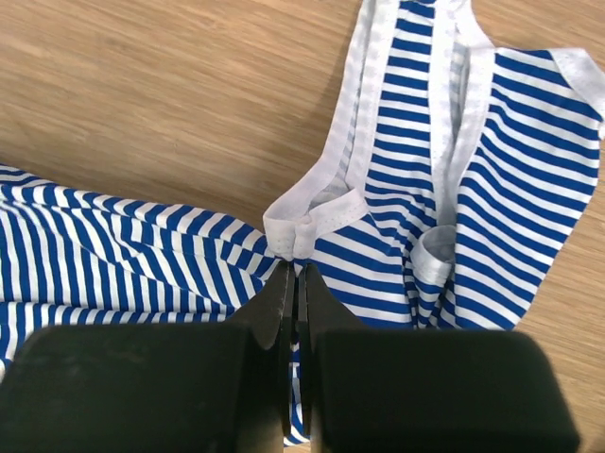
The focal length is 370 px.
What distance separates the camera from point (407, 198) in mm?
208

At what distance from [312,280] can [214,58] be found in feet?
0.489

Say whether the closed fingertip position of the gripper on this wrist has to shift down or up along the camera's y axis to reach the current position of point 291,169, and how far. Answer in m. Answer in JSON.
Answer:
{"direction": "up", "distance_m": 0.051}

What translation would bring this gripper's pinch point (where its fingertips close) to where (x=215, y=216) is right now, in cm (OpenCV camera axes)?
(-4.6, -2.3, 5.4)

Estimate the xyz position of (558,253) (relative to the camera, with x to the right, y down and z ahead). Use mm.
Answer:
(157, 17, 227)

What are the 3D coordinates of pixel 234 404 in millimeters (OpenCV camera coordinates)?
(-7, 17, 35)

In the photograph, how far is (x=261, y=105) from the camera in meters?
0.208

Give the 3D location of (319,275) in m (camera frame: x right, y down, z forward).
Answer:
(0.005, 0.016, 0.124)

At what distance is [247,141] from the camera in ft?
0.692

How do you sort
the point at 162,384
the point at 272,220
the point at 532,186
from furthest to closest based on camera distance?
the point at 532,186 > the point at 272,220 > the point at 162,384

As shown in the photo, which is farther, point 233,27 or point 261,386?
point 233,27

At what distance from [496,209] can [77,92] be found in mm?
242

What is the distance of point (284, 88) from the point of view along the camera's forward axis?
0.207 m

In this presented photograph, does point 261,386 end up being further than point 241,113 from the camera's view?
No

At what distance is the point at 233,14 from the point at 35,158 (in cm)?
13.8

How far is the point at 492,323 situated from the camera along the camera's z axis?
0.656 feet

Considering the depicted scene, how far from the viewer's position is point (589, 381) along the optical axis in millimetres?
241

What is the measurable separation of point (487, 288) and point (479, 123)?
9.0 cm

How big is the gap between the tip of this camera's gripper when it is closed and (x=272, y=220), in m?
0.045

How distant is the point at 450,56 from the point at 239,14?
0.385 feet

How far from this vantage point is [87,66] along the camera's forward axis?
202mm

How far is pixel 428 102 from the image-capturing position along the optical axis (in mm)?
204

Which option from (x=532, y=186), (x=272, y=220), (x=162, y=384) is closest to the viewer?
(x=162, y=384)

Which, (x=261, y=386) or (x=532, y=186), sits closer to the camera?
(x=261, y=386)

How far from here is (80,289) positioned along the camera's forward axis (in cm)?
21.8

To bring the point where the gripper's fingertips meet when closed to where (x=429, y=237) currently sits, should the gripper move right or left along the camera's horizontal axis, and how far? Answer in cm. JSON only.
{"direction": "right", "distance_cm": 7.2}

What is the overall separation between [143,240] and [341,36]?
0.157 meters
